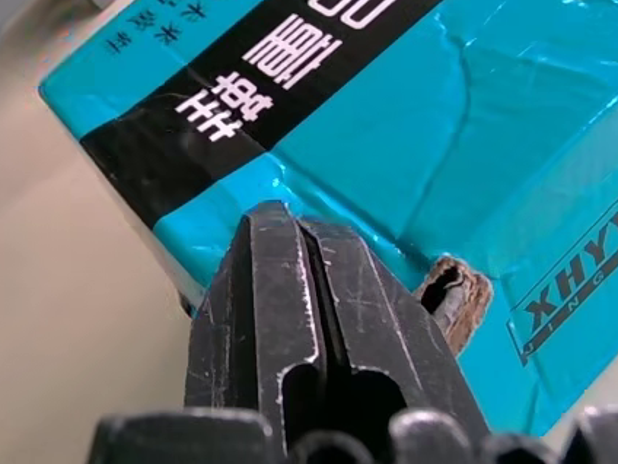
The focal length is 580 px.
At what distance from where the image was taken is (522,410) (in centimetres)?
15.0

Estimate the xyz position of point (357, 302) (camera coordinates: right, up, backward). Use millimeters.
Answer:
(6, -9, -73)

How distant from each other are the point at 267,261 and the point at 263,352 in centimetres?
1.7

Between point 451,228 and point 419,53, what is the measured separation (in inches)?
1.91

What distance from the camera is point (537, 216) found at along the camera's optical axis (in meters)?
0.114

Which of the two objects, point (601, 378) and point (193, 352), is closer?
point (193, 352)

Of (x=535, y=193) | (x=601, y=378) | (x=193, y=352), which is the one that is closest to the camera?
(x=193, y=352)

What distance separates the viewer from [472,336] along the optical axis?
4.58 inches

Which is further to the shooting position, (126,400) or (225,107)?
(126,400)

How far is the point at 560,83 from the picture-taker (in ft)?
0.388

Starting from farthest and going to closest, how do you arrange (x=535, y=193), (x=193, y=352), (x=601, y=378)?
(x=601, y=378)
(x=535, y=193)
(x=193, y=352)

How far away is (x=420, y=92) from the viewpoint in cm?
12.7

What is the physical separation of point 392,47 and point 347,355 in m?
0.094

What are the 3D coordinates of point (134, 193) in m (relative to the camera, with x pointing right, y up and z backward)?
(-0.043, 0.009, -0.137)

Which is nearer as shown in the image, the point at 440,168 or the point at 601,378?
the point at 440,168

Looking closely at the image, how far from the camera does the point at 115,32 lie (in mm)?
170

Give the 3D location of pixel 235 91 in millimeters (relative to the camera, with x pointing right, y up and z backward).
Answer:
(-19, 37, -148)

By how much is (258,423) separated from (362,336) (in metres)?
0.017

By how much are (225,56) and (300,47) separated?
0.86 inches

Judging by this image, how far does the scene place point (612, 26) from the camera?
0.404 ft

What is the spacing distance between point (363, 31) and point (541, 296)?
0.075m

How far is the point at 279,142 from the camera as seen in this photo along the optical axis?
0.440 ft

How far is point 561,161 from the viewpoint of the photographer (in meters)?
0.111
